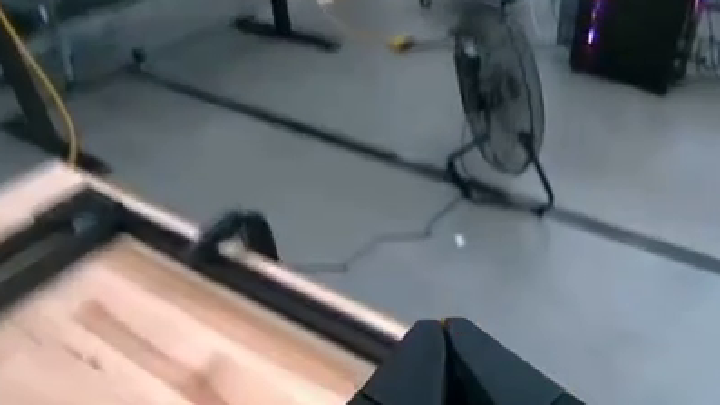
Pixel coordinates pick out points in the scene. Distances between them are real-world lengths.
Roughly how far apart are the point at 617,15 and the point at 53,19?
8.617ft

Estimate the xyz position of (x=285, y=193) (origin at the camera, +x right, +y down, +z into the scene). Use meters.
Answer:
(-0.258, -0.029, 2.126)

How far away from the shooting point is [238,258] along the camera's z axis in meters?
0.53

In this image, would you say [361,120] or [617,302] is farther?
[361,120]

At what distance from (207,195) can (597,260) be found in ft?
4.37

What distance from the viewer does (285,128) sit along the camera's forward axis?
251.0 cm

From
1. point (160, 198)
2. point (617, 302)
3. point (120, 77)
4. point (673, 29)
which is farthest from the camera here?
point (120, 77)

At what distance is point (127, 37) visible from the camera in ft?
11.33

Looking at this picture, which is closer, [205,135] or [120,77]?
[205,135]

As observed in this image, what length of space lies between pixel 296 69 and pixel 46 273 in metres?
2.53

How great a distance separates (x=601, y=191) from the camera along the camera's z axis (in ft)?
6.52

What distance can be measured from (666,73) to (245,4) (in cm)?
248.7

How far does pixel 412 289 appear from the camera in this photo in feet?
5.53

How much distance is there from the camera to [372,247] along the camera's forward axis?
6.050 feet

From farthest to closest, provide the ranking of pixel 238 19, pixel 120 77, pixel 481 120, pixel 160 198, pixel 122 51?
pixel 238 19, pixel 122 51, pixel 120 77, pixel 160 198, pixel 481 120

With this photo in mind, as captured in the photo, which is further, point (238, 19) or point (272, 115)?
point (238, 19)

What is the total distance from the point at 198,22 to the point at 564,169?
2411 millimetres

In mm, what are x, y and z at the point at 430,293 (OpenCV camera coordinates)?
(203, 258, 1665)

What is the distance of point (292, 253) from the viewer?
6.099 ft

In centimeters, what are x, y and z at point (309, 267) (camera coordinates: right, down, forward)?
(-15.0, 19.9, 179.6)

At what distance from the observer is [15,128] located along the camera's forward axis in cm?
271.0

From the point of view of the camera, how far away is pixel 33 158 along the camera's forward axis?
2.49 metres

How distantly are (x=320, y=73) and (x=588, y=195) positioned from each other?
4.832ft
